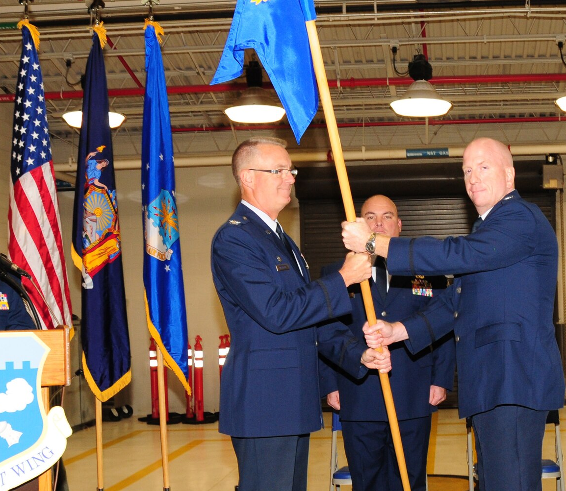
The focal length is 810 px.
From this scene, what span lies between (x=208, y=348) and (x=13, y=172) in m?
7.66

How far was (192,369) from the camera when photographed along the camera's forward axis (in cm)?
1176

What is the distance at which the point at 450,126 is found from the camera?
39.8 ft

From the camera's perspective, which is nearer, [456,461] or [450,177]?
[456,461]

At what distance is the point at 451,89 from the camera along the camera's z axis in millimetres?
11131

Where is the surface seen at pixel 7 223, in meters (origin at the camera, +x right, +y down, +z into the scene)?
(-4.09, -0.33, 12.12)

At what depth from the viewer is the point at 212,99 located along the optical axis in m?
11.7

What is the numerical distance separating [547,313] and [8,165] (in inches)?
413

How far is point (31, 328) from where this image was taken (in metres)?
3.92

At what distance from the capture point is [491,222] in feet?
9.22

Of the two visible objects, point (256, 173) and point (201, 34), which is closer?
point (256, 173)

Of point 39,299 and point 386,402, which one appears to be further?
point 39,299

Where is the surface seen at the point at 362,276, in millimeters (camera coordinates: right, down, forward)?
(280, 110, 2835)

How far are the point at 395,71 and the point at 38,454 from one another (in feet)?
24.2

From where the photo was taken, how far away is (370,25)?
308 inches

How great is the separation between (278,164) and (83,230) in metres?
2.07

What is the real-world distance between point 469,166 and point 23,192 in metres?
2.88

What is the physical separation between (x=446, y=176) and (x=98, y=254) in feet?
22.7

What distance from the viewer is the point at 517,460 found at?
2740mm

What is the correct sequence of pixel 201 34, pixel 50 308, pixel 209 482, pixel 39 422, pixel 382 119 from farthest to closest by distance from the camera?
pixel 382 119
pixel 201 34
pixel 209 482
pixel 50 308
pixel 39 422

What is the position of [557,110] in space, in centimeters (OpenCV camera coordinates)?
(402, -196, 1170)

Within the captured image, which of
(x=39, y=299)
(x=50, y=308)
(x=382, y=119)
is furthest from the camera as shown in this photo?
(x=382, y=119)

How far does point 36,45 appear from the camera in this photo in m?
5.25
